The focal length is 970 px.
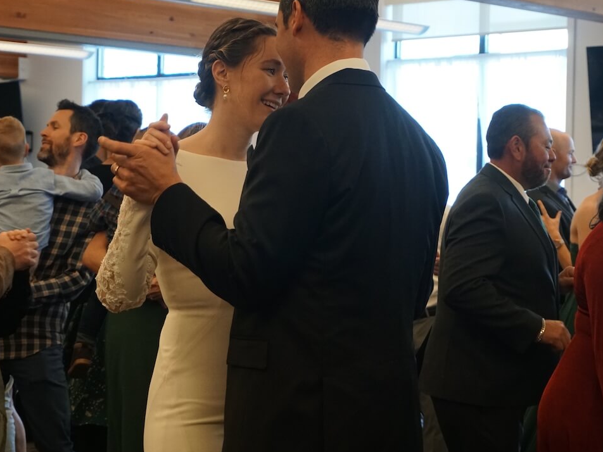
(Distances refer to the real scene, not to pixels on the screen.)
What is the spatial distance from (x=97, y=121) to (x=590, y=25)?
710cm

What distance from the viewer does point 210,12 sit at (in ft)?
38.2

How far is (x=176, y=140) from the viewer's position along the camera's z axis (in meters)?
1.71

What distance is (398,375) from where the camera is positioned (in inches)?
63.7

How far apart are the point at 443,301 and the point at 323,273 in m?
1.54

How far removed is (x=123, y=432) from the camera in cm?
279

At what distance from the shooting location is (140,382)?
2.83 meters

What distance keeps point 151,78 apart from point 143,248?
12.7 m

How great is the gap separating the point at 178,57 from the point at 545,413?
471 inches

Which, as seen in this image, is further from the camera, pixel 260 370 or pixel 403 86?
pixel 403 86

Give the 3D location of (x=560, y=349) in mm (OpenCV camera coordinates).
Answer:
(765, 366, 2883)

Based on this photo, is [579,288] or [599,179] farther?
[599,179]

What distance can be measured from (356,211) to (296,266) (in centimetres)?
14

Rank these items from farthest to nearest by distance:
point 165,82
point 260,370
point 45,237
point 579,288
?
point 165,82
point 45,237
point 579,288
point 260,370

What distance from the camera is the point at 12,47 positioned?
1224cm

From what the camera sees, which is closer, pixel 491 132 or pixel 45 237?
pixel 491 132

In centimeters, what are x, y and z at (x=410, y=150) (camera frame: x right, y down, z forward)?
(19, -13, 169)

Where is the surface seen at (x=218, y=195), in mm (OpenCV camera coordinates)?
(-173, -63, 2024)

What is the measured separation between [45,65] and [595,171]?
40.8 feet

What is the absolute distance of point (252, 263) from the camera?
1510 mm

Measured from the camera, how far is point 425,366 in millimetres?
3103

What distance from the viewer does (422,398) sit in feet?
15.5

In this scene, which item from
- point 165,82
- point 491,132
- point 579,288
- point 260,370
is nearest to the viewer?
point 260,370
